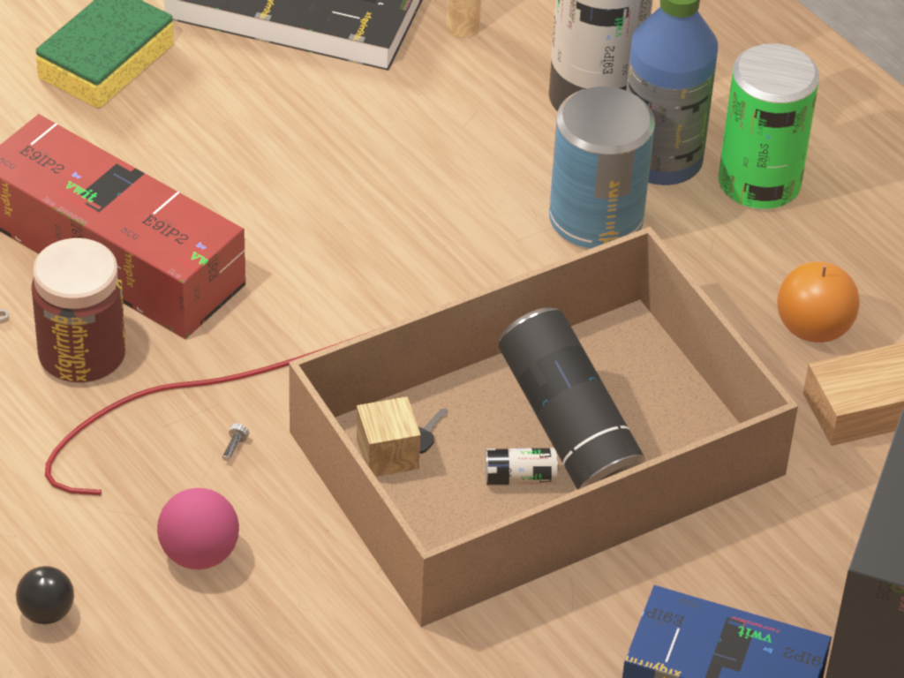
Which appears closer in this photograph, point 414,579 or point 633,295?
point 414,579

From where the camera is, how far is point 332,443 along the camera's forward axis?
2102 millimetres

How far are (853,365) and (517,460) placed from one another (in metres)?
0.264

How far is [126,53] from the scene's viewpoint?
240.7 cm

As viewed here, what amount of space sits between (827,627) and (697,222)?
40.0 centimetres

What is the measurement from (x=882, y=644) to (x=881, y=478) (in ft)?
0.325

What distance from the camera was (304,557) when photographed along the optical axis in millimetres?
2104

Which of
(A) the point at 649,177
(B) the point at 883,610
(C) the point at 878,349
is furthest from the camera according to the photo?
(A) the point at 649,177

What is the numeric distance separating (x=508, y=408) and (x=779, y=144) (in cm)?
30.5

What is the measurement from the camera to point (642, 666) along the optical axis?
1.957m

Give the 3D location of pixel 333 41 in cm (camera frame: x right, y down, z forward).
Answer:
(-9.7, -24.3, 244.8)

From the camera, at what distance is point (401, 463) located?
2.145 m

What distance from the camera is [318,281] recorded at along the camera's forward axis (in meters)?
2.287

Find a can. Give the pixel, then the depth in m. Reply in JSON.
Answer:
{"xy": [768, 126], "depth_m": 2.285}

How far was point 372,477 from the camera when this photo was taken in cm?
205.8

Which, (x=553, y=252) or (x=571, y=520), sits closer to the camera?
(x=571, y=520)

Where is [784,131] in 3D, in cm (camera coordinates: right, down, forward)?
(25.3, -15.8, 229.0)

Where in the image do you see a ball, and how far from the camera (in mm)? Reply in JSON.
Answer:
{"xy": [44, 595], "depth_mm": 2029}

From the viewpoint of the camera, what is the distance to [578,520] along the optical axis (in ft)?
6.805
